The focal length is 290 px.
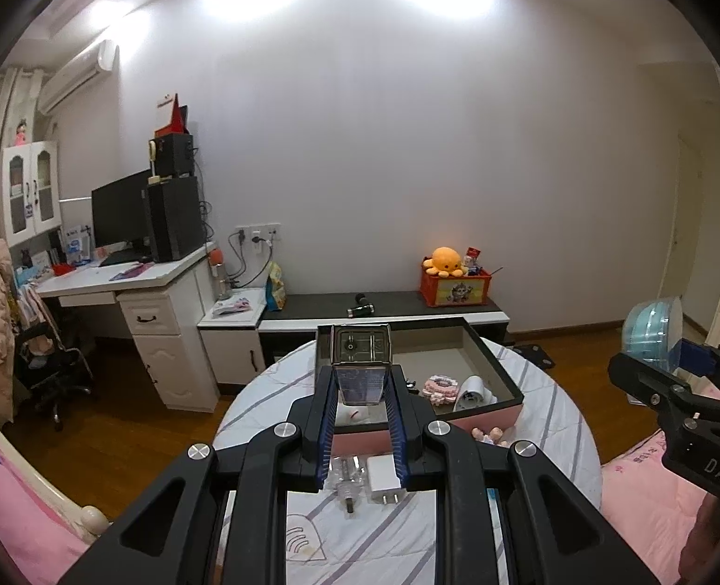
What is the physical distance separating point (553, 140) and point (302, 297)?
173.7cm

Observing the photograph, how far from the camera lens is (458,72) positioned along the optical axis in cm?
110.2

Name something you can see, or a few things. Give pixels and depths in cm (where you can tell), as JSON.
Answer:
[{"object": "white charger plug", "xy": [386, 478], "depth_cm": 26.6}, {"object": "small rectangular carton", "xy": [360, 364], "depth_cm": 9.1}, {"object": "low cabinet", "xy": [388, 310], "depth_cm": 133.8}, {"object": "desk", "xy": [132, 282], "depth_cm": 87.9}, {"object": "small doll", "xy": [492, 437]}, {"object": "clear plug", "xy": [349, 478]}]

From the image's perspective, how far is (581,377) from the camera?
1.325 m

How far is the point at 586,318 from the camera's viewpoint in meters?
1.736

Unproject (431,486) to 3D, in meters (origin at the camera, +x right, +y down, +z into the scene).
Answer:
(0.020, 0.052, 0.063)

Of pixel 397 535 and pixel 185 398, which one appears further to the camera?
pixel 185 398

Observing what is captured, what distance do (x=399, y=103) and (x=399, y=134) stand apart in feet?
0.544

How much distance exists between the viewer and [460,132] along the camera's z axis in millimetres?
1239

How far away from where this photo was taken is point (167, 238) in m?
1.028

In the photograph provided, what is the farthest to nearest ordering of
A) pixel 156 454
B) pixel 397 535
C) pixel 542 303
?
1. pixel 542 303
2. pixel 156 454
3. pixel 397 535

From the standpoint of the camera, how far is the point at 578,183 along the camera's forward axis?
1.340m

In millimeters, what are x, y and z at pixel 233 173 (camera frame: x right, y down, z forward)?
(-633, -598, 1252)

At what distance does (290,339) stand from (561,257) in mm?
1706

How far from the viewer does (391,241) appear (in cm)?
145.0

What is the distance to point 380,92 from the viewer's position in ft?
3.760

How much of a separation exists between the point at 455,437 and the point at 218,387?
4.942ft

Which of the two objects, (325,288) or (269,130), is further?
(325,288)
